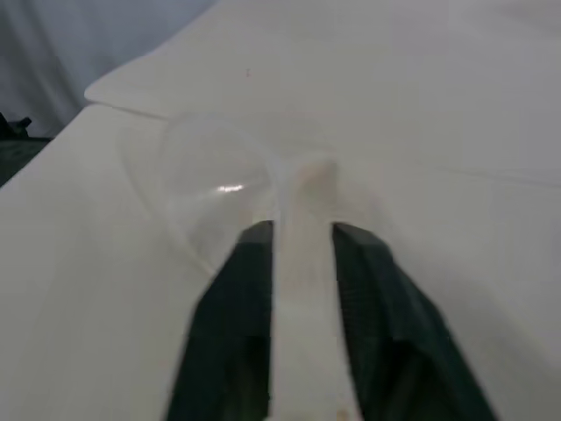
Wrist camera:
Is distance camera to the spot at (17, 177) smaller than 10 cm? (Y/N) Answer: N.
The spot at (211, 291): less than 10 cm from camera? (Y/N) Answer: Y.
Which is at a greater distance from the camera, the spot at (120, 103) or the spot at (337, 279)? Answer: spot at (120, 103)
What is the distance between the camera and the spot at (67, 97) (cm)? Just the number. Answer: 90.6
I'd like to know how much farther the spot at (74, 33) is than the spot at (372, 255) from where the camera is. In cm, please. Just the number. Answer: 69.8
Please give distance of the spot at (211, 291) from the spot at (67, 97). In cm, please. Just the number. Answer: 104.9
Give an estimate of the distance between the spot at (74, 33) and the spot at (372, 255). In cm, please. Just the number. Answer: 94.3
What's the as-the-crow-flies distance from the spot at (120, 103) to the spot at (17, 177) (cm)? Just the number. Answer: 8.0
